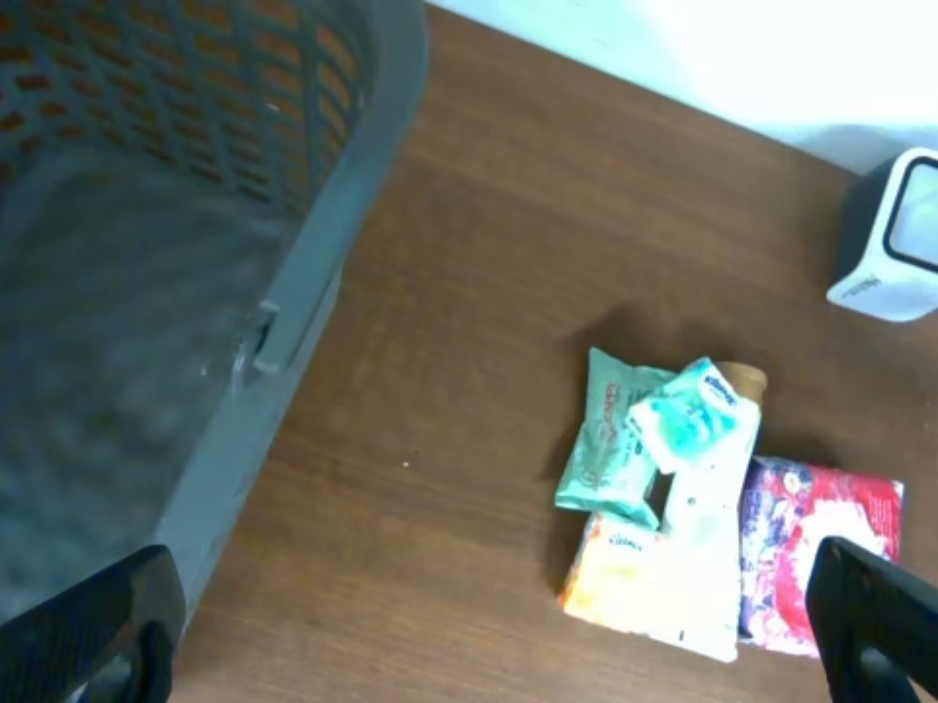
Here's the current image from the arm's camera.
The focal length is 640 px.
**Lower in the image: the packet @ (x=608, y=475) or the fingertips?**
the fingertips

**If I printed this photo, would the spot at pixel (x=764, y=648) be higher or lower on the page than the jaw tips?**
lower

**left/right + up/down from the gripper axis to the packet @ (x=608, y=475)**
right by 7.9 cm; down by 21.0 cm

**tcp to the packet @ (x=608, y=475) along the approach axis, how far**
30.4 cm

